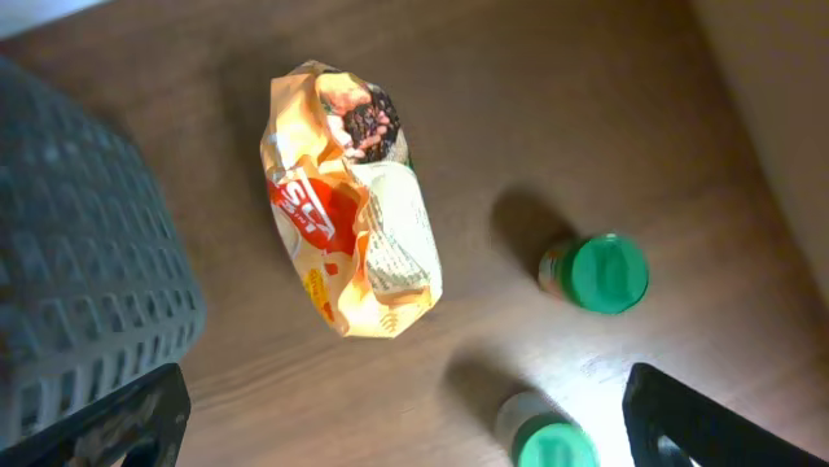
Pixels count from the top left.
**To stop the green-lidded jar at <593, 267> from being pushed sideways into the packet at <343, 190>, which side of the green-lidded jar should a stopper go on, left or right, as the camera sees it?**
left

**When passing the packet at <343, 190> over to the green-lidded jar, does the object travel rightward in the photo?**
yes

